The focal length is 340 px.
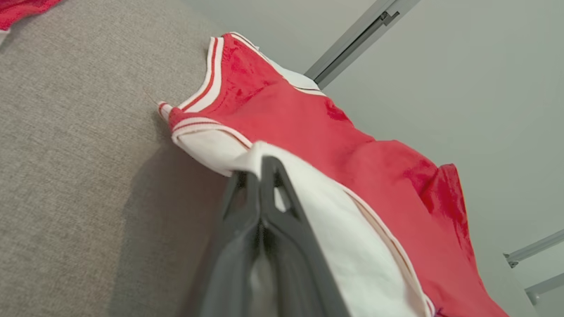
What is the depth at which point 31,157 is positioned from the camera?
0.517 feet

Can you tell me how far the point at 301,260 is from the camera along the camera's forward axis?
72 millimetres

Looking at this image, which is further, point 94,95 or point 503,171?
point 503,171

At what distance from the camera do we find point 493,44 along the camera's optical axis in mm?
740

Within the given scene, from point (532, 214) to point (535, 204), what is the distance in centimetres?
5.2

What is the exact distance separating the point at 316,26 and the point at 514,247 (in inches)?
43.25

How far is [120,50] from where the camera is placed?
9.51 inches

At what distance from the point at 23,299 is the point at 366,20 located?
0.719m

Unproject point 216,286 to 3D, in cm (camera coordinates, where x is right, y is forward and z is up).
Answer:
(-1.2, 6.5, -2.4)

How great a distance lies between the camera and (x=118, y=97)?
0.214 meters

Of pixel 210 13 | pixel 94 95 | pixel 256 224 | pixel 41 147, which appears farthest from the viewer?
pixel 210 13

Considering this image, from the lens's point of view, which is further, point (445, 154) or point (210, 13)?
point (445, 154)

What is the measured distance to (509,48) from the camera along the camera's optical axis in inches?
29.39

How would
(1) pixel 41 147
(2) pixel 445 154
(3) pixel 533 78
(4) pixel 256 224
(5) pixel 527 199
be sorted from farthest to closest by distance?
1. (5) pixel 527 199
2. (2) pixel 445 154
3. (3) pixel 533 78
4. (1) pixel 41 147
5. (4) pixel 256 224

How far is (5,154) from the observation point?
0.150m

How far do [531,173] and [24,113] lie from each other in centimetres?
118.9

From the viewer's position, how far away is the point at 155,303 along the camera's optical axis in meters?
0.163

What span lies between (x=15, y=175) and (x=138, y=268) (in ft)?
0.231

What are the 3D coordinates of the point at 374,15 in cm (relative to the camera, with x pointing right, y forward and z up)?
(18.8, 69.5, 29.0)

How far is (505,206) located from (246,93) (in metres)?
1.092

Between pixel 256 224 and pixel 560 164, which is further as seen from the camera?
pixel 560 164

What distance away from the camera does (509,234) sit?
1198 millimetres

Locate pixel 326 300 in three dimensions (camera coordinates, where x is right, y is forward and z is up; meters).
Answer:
(0.008, 0.064, -0.026)
